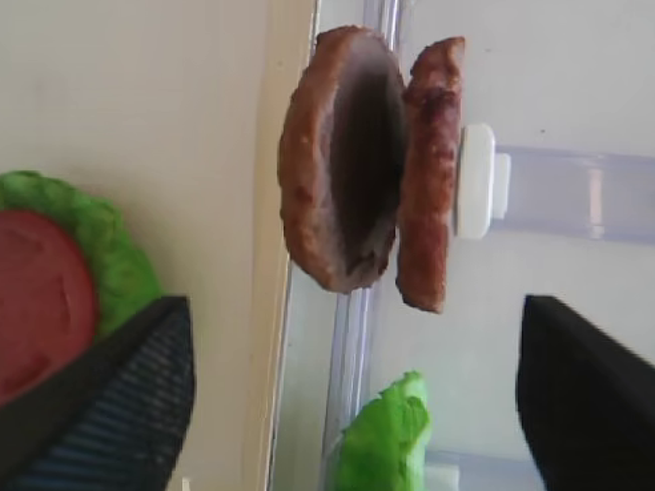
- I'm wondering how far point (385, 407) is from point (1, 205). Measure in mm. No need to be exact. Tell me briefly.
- About 178 mm.
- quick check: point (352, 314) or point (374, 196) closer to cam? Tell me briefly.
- Point (374, 196), by the look of it.
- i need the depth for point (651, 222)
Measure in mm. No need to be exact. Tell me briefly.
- About 251 mm from the camera.
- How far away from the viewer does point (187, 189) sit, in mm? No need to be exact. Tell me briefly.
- Somewhere near 284 mm.
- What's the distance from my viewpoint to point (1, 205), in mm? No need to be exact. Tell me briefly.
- About 278 mm.
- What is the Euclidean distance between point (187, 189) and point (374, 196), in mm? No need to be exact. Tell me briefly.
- Roughly 102 mm in a straight line.
